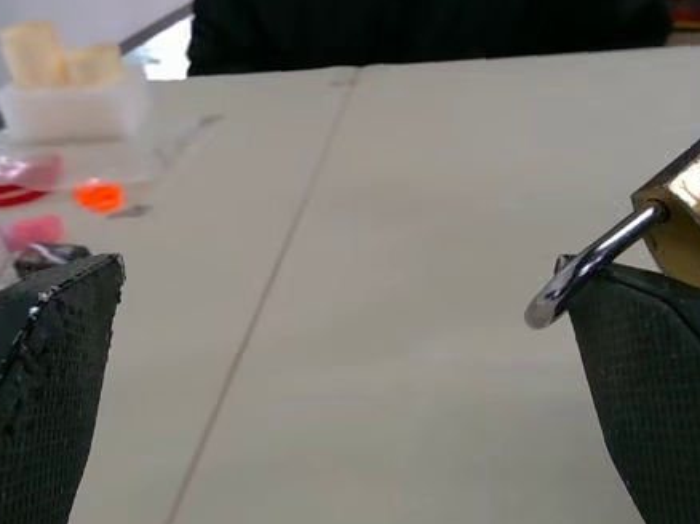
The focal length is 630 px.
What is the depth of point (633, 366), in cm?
8.0
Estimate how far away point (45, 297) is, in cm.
7.6
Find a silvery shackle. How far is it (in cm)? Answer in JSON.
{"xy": [585, 270], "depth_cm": 8.8}
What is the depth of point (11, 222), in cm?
47.4
